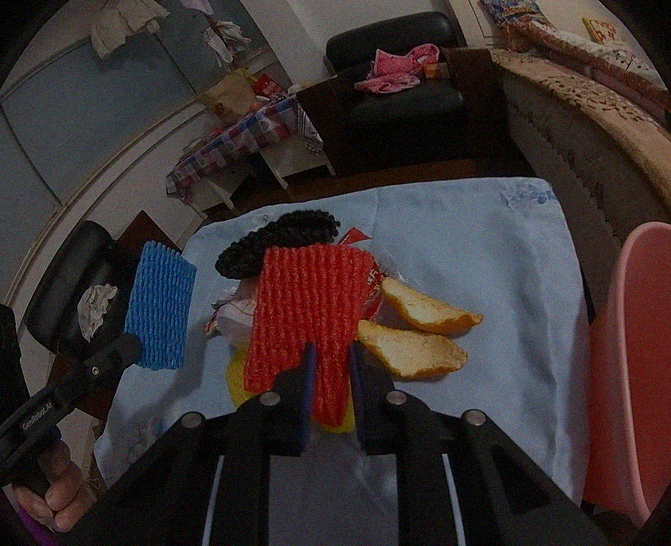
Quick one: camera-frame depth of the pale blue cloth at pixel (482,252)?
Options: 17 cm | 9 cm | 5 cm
17 cm
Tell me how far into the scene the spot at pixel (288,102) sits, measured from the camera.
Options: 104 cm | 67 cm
104 cm
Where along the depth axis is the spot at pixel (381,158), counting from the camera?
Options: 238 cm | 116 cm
116 cm
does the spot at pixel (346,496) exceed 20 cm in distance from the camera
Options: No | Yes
No
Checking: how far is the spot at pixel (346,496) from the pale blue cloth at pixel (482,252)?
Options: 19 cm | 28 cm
19 cm
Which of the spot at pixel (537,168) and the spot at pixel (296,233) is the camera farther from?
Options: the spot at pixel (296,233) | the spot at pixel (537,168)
the spot at pixel (537,168)
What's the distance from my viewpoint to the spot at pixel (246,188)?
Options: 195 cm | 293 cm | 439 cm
195 cm
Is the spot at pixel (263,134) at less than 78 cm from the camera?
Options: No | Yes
No
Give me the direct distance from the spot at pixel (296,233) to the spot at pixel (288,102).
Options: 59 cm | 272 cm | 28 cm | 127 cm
127 cm
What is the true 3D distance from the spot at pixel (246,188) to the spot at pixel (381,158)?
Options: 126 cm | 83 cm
126 cm
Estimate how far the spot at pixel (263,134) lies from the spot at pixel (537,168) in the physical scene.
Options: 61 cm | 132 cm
132 cm
